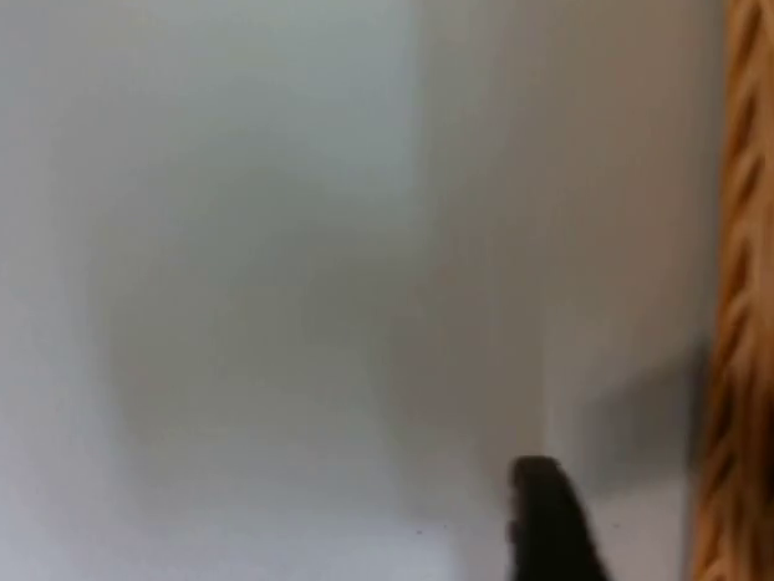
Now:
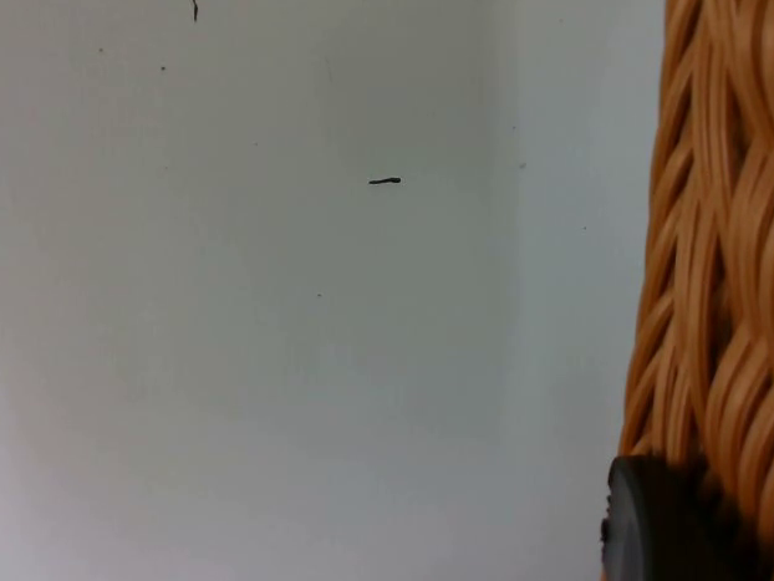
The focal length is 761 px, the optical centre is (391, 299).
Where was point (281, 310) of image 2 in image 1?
out of view
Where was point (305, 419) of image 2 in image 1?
out of view
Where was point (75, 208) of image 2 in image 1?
out of view
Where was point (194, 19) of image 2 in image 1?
out of view
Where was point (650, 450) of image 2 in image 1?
on the gripper
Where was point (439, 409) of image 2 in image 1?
out of view
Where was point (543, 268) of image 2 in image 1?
out of view
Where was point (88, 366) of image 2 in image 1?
out of view
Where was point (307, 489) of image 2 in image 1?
out of view
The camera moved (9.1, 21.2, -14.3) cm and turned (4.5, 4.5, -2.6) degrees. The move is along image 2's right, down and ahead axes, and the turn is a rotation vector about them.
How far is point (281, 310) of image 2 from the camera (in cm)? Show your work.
Same point in image 1: out of view, so can't triangulate
Depth ~ 32.4 cm
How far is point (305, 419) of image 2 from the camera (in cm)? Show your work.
Same point in image 1: out of view, so can't triangulate
Depth ~ 33.8 cm
